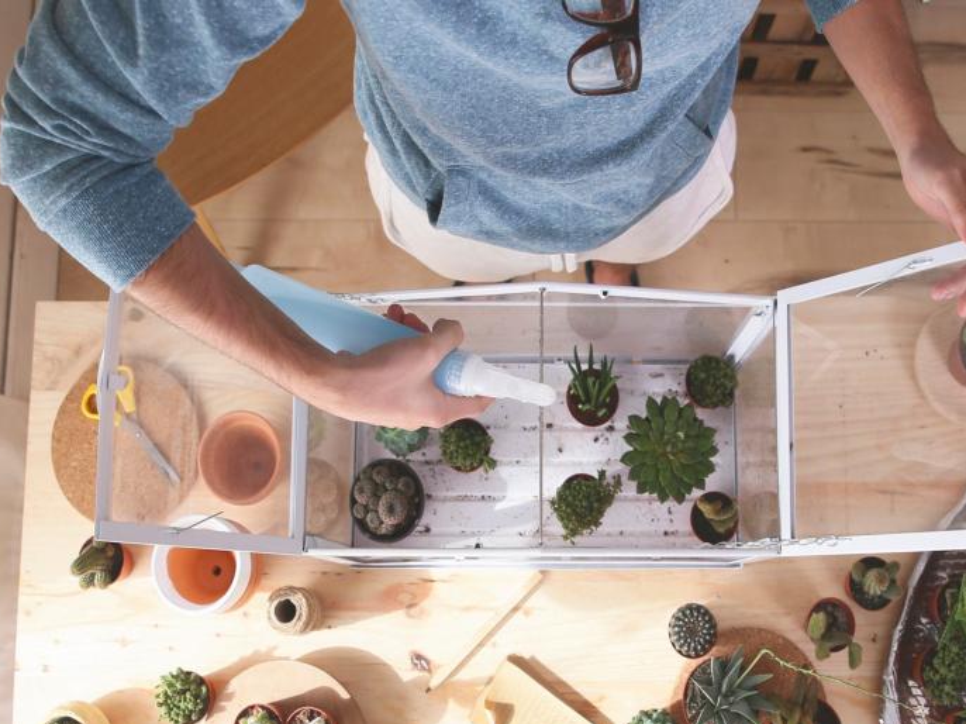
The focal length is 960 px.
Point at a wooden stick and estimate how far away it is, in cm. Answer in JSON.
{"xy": [487, 631], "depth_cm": 101.7}
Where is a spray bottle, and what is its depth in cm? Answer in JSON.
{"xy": [379, 330], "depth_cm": 81.8}
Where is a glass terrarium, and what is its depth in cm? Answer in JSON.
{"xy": [779, 441], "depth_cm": 92.4}
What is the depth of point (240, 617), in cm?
102.1
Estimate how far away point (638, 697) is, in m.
1.01
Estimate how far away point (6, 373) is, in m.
1.40
